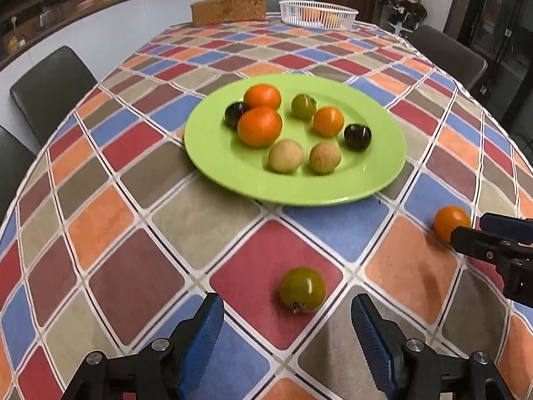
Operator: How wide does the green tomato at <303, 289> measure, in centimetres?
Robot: ~2.7 cm
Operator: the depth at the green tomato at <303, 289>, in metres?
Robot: ~0.133 m
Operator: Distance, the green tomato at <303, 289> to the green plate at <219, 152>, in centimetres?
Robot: ~13.8 cm
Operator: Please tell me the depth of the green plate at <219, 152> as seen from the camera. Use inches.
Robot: ~7.8 in
